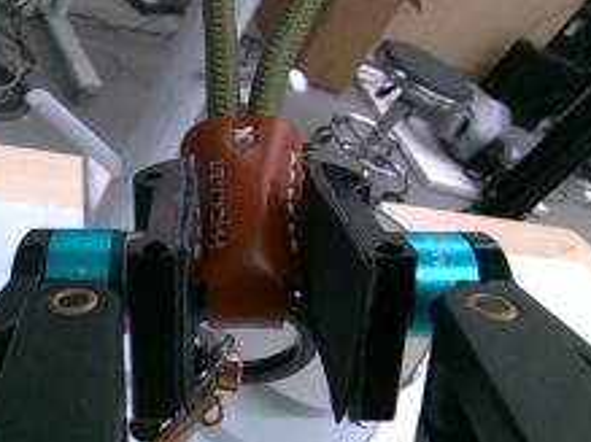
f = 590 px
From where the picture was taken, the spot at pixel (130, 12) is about 213.6 centimetres away.
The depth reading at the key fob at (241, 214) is 9.7 centimetres.
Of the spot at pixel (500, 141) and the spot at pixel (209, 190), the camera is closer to the spot at pixel (209, 190).
